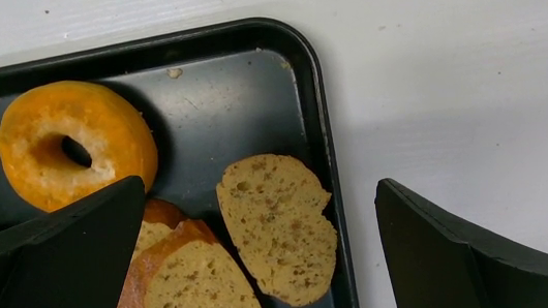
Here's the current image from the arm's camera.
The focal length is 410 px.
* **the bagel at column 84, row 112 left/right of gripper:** left
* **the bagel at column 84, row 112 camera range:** 23.7 centimeters
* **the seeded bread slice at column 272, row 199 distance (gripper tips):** 8.9 centimeters
